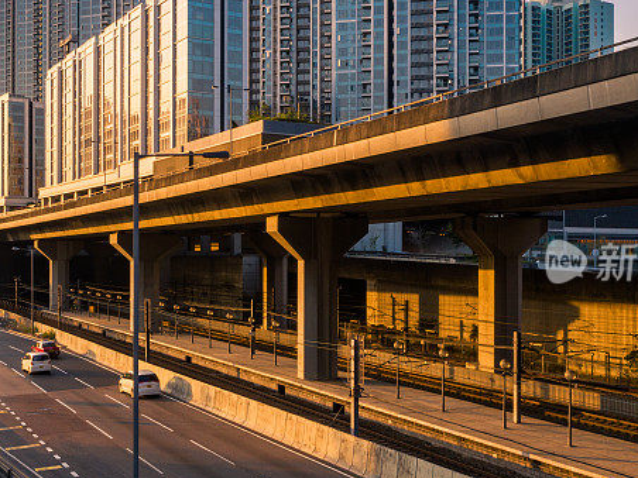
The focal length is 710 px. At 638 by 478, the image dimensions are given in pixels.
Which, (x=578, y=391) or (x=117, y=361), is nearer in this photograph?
(x=578, y=391)

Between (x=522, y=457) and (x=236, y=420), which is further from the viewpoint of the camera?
(x=236, y=420)

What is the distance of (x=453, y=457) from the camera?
27.1 metres

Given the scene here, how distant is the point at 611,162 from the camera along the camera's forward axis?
2099cm

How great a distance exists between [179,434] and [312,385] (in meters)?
8.75

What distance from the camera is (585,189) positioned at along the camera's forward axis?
28947 mm

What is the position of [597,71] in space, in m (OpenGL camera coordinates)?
(7.07, 4.26, -18.59)

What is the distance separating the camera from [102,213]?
212 ft

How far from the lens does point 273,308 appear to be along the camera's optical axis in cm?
6248

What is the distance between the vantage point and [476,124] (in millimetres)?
22487

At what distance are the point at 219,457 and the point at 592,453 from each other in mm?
13681

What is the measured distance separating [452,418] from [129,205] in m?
34.5

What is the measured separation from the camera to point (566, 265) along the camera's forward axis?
2018 inches

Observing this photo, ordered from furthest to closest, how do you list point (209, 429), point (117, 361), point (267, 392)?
point (117, 361), point (267, 392), point (209, 429)

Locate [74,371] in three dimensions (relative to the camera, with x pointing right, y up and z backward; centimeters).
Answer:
(-1677, -908, -4803)

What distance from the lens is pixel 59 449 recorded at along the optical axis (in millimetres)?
28502

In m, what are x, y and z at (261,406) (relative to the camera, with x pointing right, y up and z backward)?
(-2.60, -7.62, -32.07)

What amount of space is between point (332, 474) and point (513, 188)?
1221 centimetres

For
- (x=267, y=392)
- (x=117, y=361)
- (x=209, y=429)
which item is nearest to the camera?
(x=209, y=429)

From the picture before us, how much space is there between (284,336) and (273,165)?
22.6m

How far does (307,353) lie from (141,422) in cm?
983

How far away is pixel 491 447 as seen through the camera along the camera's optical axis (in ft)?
85.9

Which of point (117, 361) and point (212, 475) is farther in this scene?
point (117, 361)
